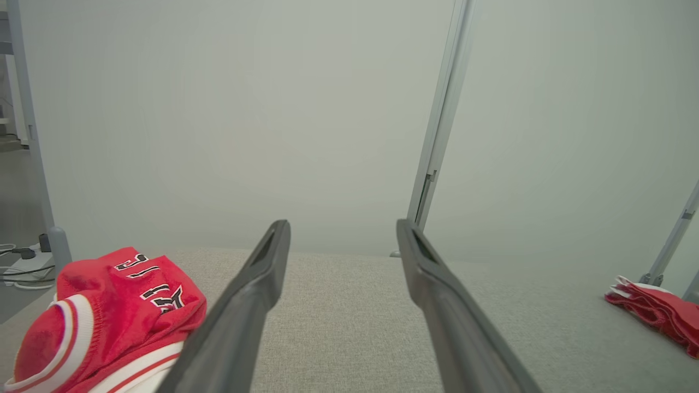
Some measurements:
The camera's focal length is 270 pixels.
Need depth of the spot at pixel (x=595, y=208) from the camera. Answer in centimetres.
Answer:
85.1
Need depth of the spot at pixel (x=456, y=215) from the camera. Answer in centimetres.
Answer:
81.0
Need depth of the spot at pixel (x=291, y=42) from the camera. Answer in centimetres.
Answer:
61.0
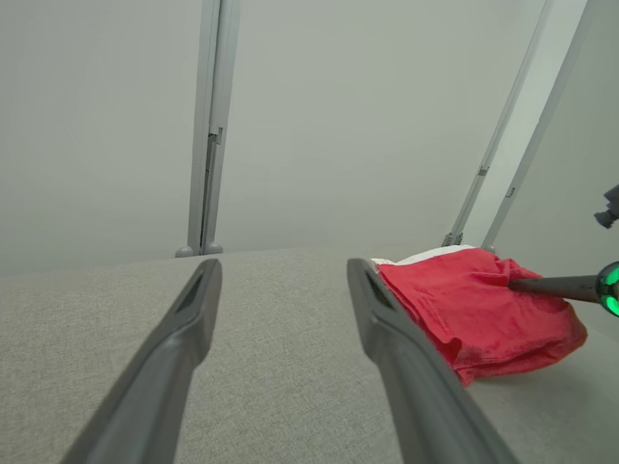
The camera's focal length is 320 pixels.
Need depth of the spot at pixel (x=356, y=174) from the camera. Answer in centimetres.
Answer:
88.0
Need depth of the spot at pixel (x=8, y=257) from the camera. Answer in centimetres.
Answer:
48.7
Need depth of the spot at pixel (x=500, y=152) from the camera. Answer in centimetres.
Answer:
113.8
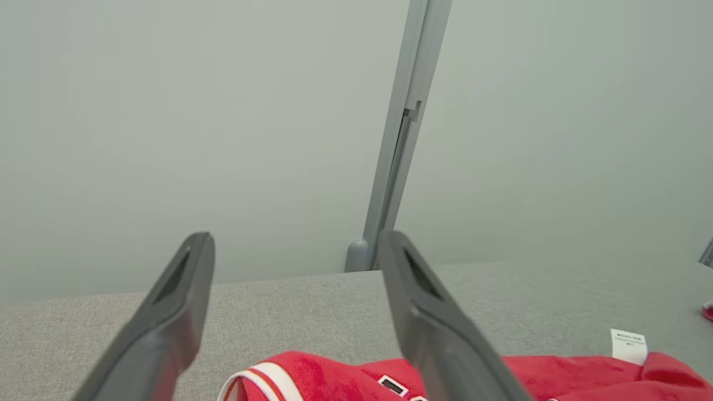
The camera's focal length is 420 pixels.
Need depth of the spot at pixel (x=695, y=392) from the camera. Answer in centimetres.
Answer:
31.1
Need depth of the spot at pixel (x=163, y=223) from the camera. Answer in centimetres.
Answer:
61.0
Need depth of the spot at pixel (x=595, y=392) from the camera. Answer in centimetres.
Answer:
32.7
